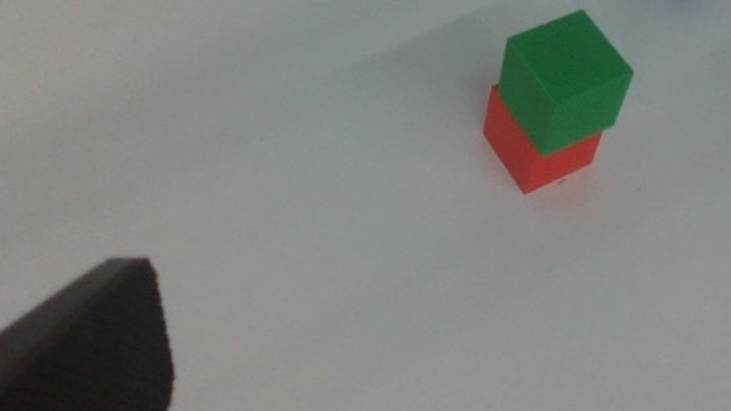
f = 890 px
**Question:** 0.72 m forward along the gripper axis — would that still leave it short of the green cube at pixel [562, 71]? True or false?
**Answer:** False.

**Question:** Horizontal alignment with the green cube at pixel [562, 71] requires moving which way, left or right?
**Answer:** Right.

